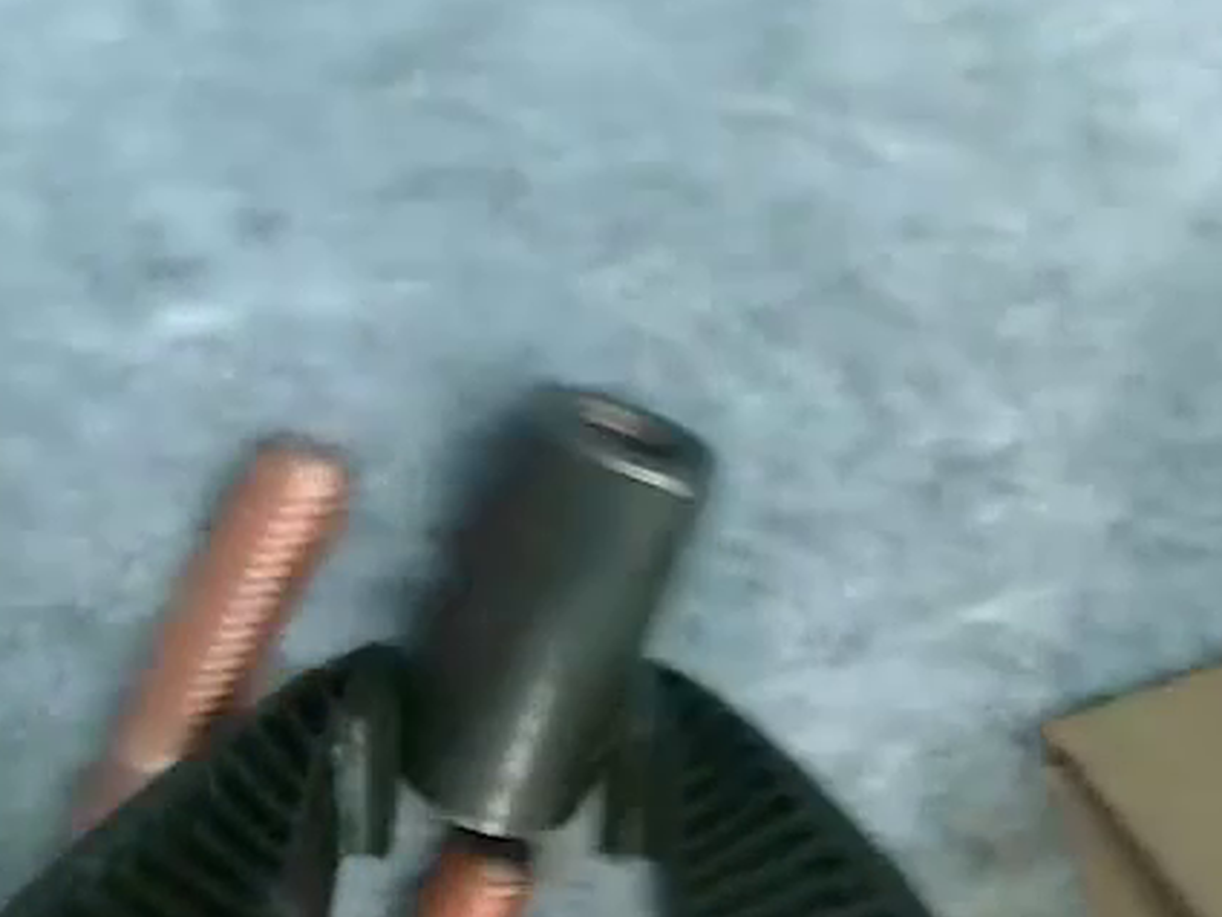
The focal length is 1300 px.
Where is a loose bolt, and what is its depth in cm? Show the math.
Position in the image: (214, 612)
Opposite edges: (155, 618), (266, 673)
Apparent size = √((266 - 155)² + (673 - 618)²) = 124 px
Real size ≈ 1.1 cm
Distance from the camera = focal length · real size / apparent size = 1300 · 1.1 / 124 = 11.5 cm
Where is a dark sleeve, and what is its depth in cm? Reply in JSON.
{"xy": [551, 569], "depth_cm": 10.1}
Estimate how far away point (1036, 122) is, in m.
0.10
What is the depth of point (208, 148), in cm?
10.4
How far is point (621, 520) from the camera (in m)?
0.10
